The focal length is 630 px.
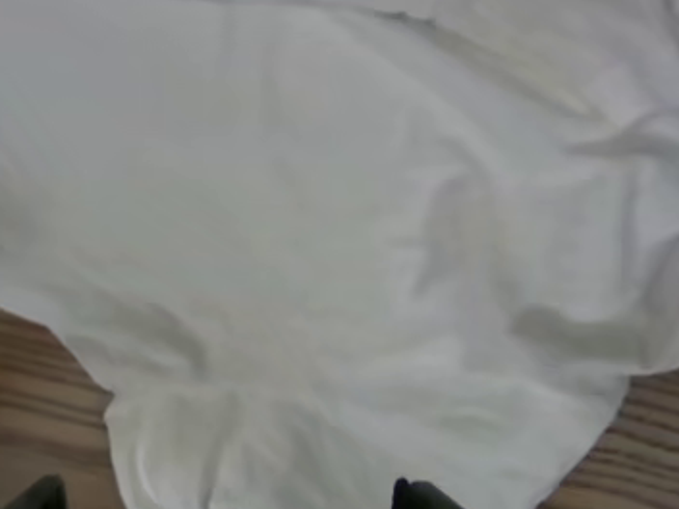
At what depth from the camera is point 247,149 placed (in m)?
0.27

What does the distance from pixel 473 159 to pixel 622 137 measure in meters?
0.05

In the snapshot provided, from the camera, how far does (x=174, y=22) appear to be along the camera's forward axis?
25.9 cm

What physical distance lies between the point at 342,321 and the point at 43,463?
7.40 inches

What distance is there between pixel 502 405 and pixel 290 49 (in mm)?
175

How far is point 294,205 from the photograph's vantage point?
27.6 cm

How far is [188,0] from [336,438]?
208 millimetres

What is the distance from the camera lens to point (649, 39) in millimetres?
253

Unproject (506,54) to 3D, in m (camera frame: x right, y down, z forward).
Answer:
(0.063, -0.077, 0.257)

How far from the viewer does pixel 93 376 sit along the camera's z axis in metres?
0.29

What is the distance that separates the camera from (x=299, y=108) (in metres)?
0.27

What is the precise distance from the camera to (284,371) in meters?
0.29

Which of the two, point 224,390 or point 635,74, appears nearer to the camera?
point 635,74

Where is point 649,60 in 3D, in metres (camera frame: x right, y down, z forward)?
(0.113, -0.072, 0.254)

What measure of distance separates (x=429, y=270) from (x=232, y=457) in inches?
5.10

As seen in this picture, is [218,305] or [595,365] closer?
[595,365]

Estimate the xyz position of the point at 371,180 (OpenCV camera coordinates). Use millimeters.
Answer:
(12, -31, 272)

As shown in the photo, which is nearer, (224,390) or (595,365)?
(595,365)

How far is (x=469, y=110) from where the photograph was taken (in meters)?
0.26

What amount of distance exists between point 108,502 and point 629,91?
314mm

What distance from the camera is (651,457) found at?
0.983ft
